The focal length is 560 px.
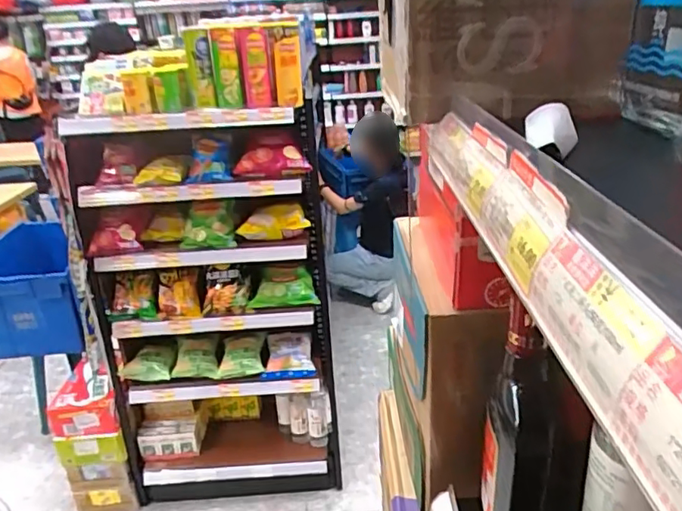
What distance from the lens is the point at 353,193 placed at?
9.478 feet

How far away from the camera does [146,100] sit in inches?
58.35

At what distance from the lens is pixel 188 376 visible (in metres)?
1.772

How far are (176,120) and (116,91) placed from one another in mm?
155

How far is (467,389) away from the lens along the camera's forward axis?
0.520m

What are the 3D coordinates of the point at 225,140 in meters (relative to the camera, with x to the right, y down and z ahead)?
(-0.313, -0.312, 1.535)

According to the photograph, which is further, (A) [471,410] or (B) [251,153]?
(B) [251,153]

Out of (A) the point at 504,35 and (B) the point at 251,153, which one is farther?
(B) the point at 251,153

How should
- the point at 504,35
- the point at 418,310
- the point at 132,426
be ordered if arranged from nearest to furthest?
the point at 504,35, the point at 418,310, the point at 132,426

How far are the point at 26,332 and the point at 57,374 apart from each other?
706 mm

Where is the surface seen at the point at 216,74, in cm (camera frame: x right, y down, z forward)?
(-31.2, -45.5, 141.7)

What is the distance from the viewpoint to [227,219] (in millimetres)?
1642

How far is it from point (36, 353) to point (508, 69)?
6.720 ft

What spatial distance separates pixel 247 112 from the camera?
1.441 metres

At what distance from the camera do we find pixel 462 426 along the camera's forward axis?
1.740ft

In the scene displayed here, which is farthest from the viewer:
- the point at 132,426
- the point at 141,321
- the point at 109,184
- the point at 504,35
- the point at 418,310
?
the point at 132,426

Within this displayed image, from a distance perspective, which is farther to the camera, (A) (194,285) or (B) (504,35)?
(A) (194,285)

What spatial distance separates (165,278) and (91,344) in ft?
0.917

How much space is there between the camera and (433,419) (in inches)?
21.10

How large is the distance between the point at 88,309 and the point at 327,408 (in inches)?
31.08

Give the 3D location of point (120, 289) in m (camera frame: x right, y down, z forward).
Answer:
(-0.655, 0.100, 1.683)

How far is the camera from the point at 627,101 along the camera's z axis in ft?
1.258

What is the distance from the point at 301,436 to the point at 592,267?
72.92 inches
